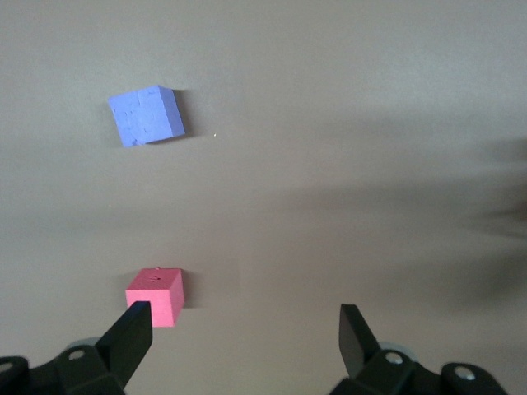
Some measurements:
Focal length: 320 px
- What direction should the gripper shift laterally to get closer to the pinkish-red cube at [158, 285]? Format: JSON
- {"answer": "left"}
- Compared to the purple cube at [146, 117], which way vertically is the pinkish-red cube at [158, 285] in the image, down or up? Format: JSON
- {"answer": "down"}
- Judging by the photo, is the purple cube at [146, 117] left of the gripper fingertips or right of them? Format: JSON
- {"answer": "left"}
